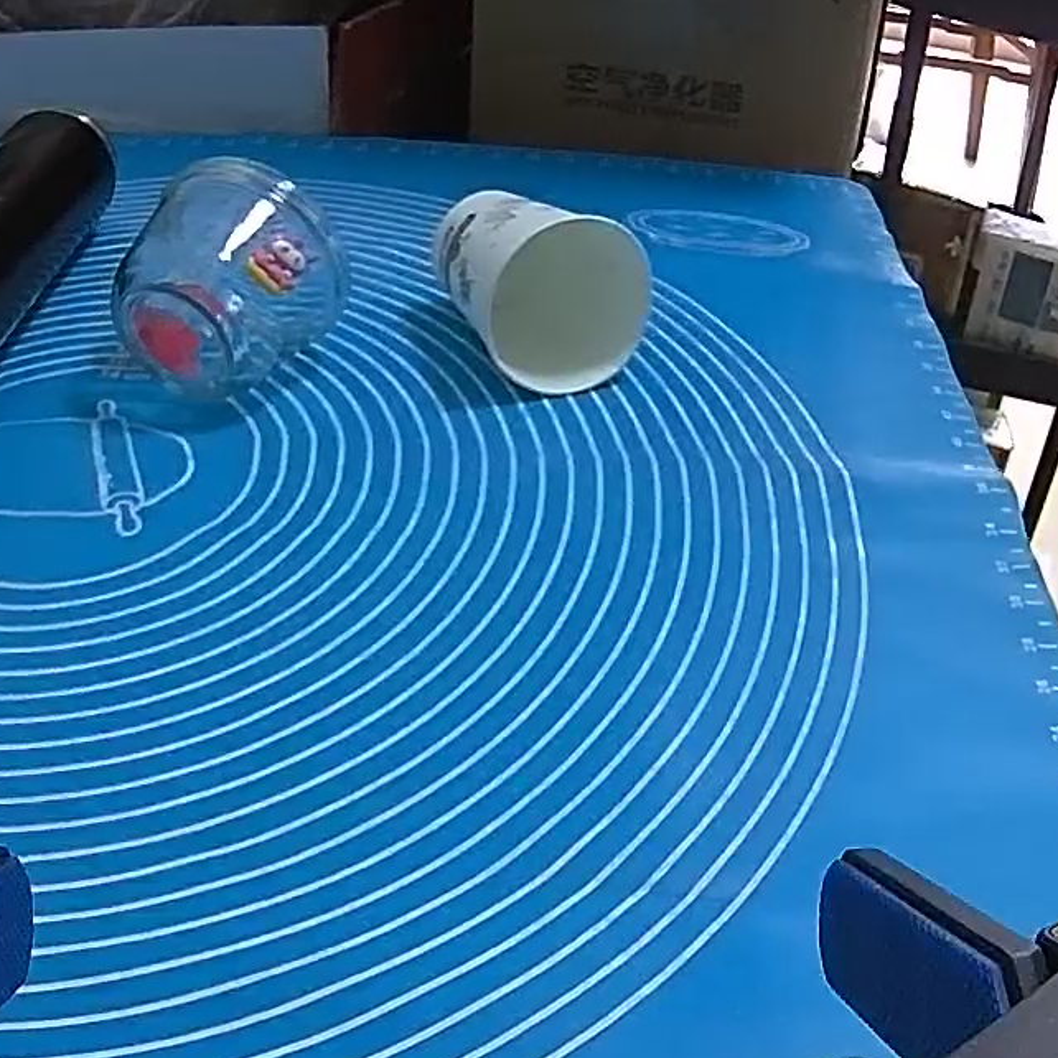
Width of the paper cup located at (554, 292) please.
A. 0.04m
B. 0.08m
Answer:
B
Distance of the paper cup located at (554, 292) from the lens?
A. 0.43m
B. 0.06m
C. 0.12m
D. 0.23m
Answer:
A
